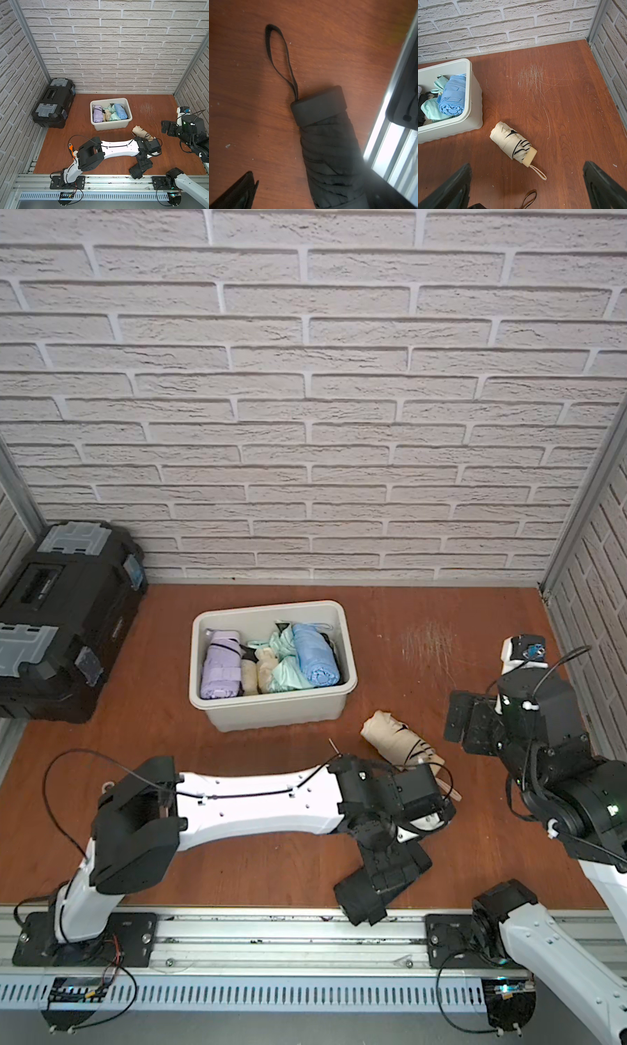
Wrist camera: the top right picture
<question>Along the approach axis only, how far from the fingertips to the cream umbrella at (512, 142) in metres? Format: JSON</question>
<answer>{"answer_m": 0.203}</answer>
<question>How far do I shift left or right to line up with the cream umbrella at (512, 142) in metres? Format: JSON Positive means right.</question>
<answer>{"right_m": -0.056}</answer>
